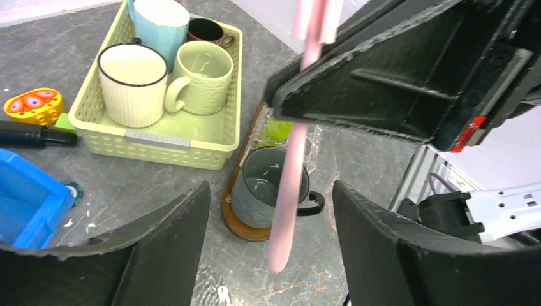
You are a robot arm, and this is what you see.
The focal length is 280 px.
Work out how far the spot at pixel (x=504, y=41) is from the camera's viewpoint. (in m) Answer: About 0.108 m from the camera.
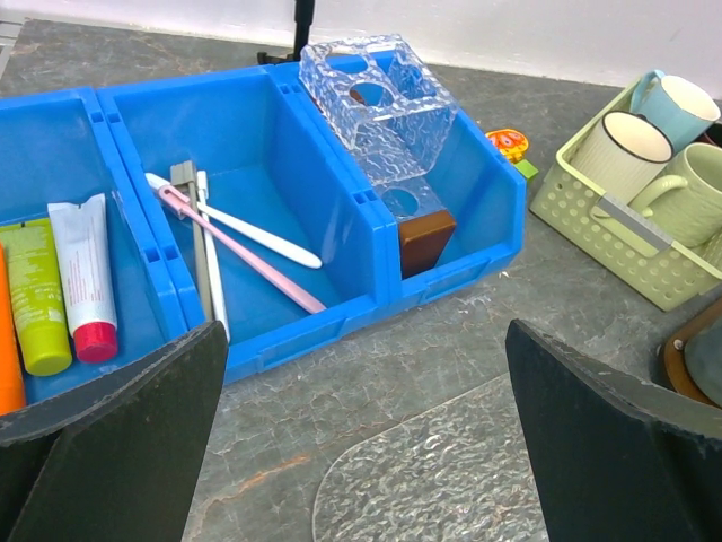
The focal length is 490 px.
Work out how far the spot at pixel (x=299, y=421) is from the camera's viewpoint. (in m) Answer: About 0.380 m from the camera.
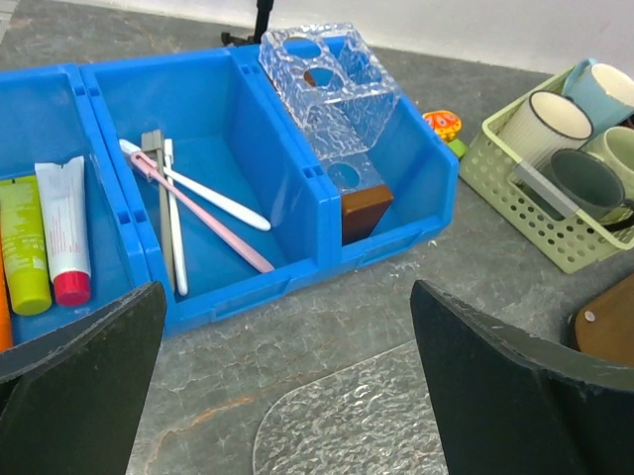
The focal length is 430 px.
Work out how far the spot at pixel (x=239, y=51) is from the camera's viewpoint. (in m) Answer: About 0.426 m from the camera.
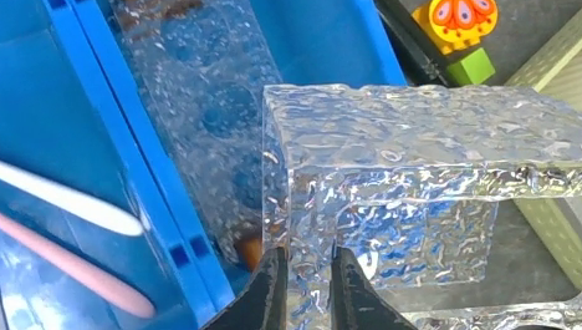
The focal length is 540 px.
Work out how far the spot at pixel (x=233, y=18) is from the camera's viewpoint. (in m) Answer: About 0.324 m from the camera.
